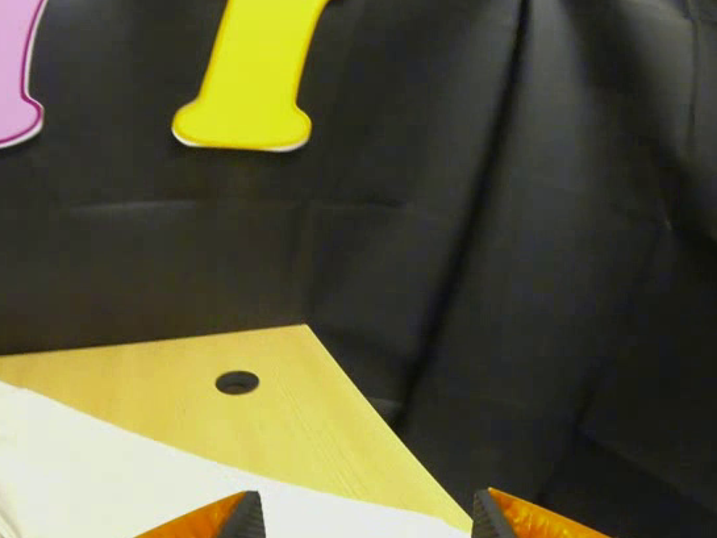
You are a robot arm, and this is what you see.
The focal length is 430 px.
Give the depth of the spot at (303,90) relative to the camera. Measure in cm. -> Somewhere near 46.1 cm.
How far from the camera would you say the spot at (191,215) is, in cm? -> It's roughly 47.7 cm from the lens.
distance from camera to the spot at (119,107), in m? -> That's 0.370 m.
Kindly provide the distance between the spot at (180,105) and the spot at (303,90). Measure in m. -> Around 0.144 m.
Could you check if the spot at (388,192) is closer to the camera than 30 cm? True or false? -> false
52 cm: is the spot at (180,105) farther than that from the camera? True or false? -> false
